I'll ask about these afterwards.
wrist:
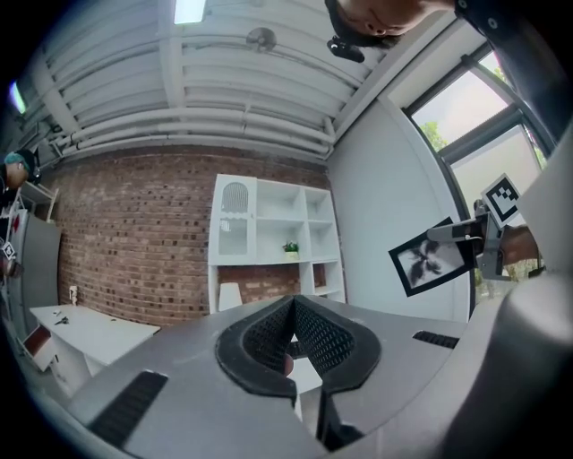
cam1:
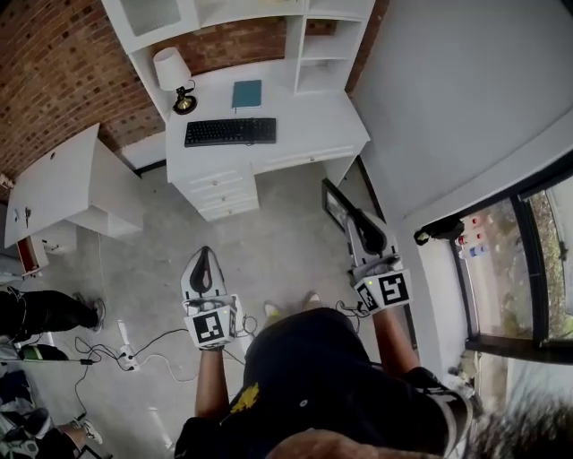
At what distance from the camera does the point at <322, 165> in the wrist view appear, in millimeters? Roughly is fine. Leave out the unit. 1765
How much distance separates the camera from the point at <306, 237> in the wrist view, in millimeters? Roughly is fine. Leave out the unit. 1037
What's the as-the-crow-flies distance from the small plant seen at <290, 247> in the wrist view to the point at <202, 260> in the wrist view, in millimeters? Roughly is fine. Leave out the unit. 735
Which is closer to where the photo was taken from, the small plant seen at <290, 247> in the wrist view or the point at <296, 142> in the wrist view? small plant seen at <290, 247> in the wrist view
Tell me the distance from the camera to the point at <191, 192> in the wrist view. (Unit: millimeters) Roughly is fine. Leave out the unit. 1085
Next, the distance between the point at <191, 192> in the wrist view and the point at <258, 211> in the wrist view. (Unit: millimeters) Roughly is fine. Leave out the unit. 674
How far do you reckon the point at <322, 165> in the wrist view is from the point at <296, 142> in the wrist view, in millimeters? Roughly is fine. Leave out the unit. 588
